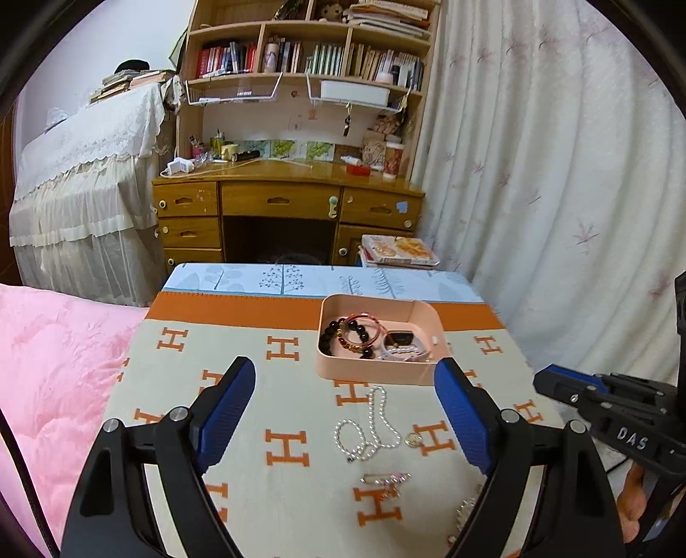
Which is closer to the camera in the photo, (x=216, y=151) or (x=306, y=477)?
(x=306, y=477)

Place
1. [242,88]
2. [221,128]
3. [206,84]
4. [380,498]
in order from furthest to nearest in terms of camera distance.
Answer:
[221,128], [242,88], [206,84], [380,498]

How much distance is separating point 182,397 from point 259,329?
15.9cm

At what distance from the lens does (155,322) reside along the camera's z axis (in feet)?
1.16

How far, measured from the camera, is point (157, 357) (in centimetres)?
30.3

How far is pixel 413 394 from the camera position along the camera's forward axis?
0.32 m

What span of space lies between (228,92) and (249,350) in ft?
4.83

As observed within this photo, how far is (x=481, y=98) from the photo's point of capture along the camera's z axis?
24.51 inches

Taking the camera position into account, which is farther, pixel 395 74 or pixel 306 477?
pixel 395 74

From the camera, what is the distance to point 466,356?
38.5 centimetres

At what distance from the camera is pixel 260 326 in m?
0.39

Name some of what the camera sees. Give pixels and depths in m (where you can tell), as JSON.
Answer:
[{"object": "pale curtain", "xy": [558, 172]}, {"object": "wooden desk", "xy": [287, 193], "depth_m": 0.972}, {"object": "pink clip", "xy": [386, 479], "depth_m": 0.225}, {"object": "pearl necklace", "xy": [373, 425]}, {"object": "dark bead bracelet", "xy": [329, 336]}, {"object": "round pendant", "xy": [414, 439], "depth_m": 0.266}]

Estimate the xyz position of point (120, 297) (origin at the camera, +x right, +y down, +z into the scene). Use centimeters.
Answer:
(-117.3, 3.1, 103.7)

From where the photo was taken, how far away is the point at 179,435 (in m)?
0.06

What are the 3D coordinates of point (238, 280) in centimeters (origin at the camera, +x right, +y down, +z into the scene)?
(-19.7, -2.1, 47.8)

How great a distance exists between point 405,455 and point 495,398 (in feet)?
0.56

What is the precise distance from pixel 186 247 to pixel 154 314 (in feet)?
2.72

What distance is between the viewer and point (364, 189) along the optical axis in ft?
3.23
